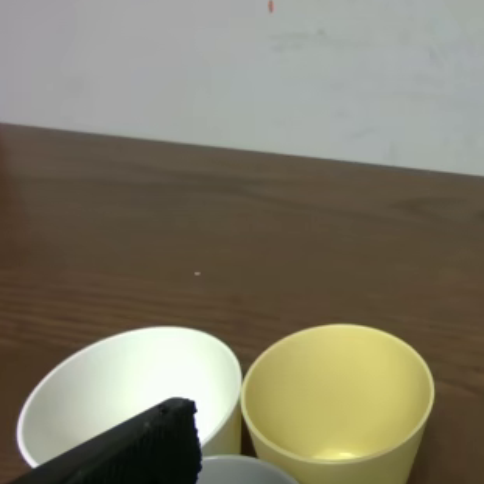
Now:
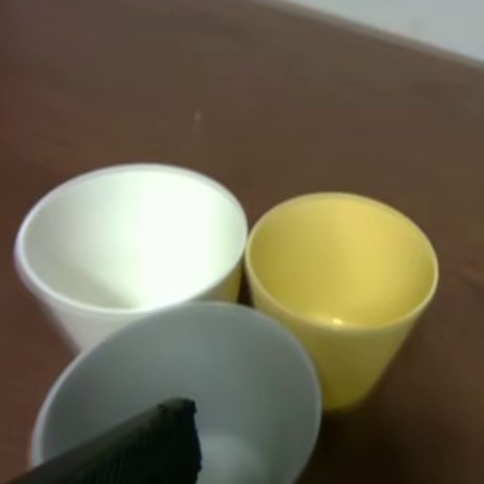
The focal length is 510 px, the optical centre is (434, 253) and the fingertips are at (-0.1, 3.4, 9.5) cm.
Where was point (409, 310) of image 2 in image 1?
[410, 429]
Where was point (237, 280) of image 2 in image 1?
[237, 430]
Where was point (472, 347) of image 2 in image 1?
out of view
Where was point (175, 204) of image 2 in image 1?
[169, 362]
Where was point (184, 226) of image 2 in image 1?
[180, 382]
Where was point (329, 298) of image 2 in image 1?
[330, 431]
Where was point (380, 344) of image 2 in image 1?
[388, 473]
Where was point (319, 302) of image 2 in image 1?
[321, 438]
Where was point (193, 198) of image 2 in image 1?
[187, 352]
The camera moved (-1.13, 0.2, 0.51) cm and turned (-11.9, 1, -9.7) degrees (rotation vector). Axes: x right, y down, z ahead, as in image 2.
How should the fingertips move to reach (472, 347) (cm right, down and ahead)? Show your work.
In image 1: out of view, so can't triangulate
Estimated depth ≈ 30.0 cm
Right of the camera = (x − centre x) × depth ÷ focal length = (472 − 434) × 30.0 ÷ 510 = 2.2 cm
Down from the camera = (y − centre y) × depth ÷ focal length = (347 − 253) × 30.0 ÷ 510 = 5.5 cm
From the fingertips = (right, down, depth) − fingertips = (2.2, 5.5, 30.0) − (-0.1, 3.4, 9.5) = (2.3, 2.1, 20.5) cm
If I closed now, would that point be between the fingertips? no
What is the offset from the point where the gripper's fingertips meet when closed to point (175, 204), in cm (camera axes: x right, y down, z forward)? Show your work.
In image 1: (169, 362)
Lens distortion: small
Without the rotation = (169, 362) rotated by (11.9, -1, 9.7) degrees = (156, 209)
Parallax in x = 156 − 175 = -19 px
Pixels from centre = 156 − 434 = -278 px
Depth = (focal length × move right − pixels from centre × move ahead) ÷ parallax = (510 × (-1.13) − (-278) × 0.51) ÷ (-19) = (-576.3 − (-141.78)) ÷ (-19) = -434.52 ÷ (-19) = 22.9 cm
Right of the camera = (x − centre x) × depth ÷ focal length = (175 − 434) × 22.9 ÷ 510 = -11.6 cm
Down from the camera = (y − centre y) × depth ÷ focal length = (204 − 253) × 22.9 ÷ 510 = -2.2 cm
From the fingertips = (right, down, depth) − fingertips = (-11.6, -2.2, 22.9) − (-0.1, 3.4, 9.5) = (-11.5, -5.6, 13.4) cm
If I closed now, would that point be between the fingertips? no
